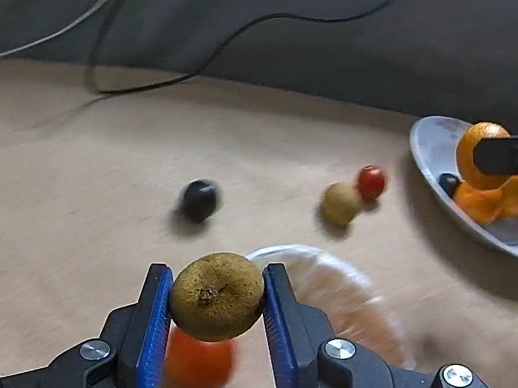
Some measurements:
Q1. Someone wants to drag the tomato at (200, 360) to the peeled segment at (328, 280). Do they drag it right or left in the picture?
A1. Right

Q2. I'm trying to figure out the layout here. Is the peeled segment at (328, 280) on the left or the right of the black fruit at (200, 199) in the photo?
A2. Right

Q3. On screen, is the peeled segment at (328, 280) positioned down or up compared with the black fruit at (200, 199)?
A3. Down

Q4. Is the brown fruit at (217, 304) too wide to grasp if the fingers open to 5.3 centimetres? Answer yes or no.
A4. No

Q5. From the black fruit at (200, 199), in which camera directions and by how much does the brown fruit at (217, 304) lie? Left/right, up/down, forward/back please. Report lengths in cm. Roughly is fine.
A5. 1 centimetre to the right, then 2 centimetres down, then 12 centimetres back

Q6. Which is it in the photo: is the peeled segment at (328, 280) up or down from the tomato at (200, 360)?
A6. Up

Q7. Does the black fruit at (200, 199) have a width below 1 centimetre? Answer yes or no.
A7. No

